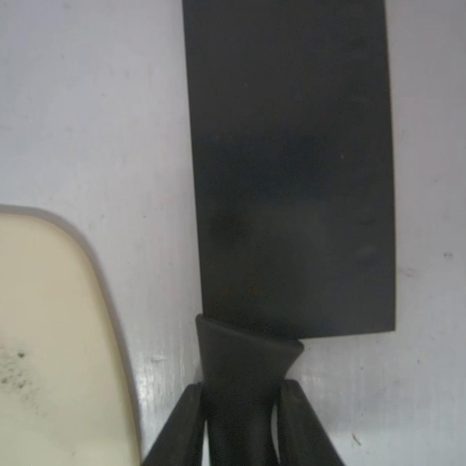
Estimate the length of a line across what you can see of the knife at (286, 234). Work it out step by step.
True size ≈ 6.5 cm
Edge pixels: (197, 227), (394, 243)
Size in pixels = √((394 − 197)² + (243 − 227)²) = 198 px
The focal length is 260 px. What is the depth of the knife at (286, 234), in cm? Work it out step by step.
Distance = focal length × true size / size in pixels = 260 × 6.5 / 198 = 8.5 cm
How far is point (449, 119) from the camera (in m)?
0.08
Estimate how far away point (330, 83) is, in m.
0.08
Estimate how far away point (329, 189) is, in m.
0.09
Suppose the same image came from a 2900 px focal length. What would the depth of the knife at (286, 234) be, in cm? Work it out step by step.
Distance = focal length × true size / size in pixels = 2900 × 6.5 / 198 = 95.2 cm
